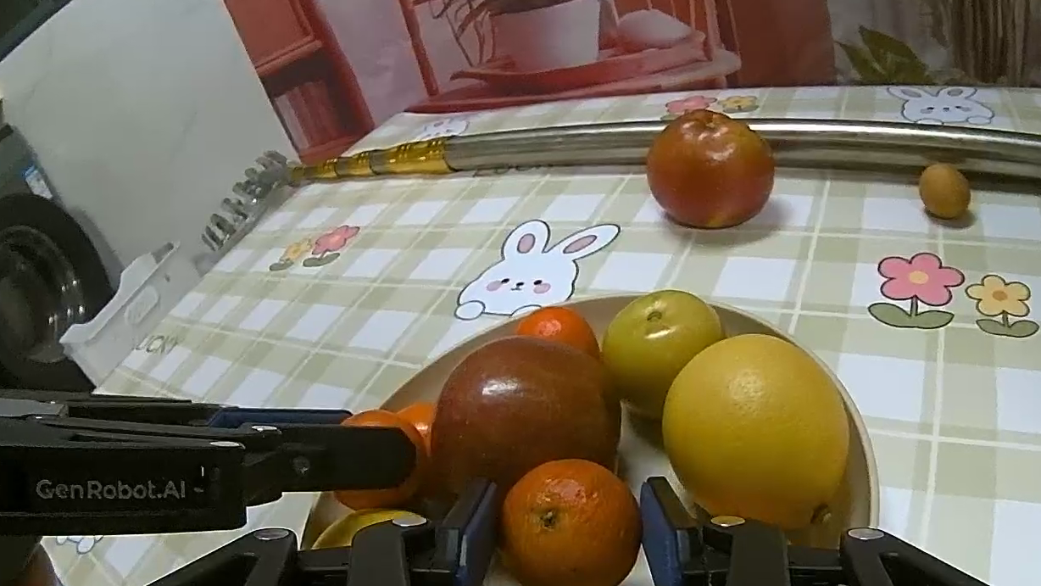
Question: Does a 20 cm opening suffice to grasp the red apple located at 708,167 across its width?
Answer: yep

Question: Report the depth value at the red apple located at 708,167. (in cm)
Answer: ~30.1 cm

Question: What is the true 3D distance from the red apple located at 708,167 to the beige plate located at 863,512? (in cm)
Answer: ~19.5 cm

